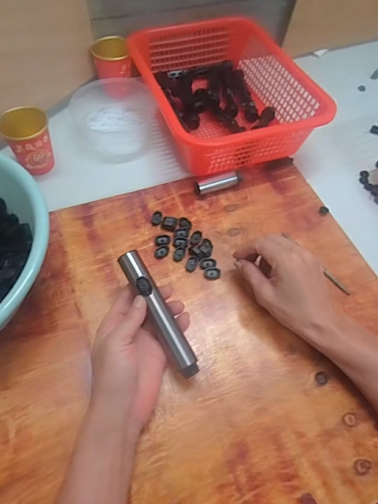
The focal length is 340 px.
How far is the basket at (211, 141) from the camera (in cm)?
59.3
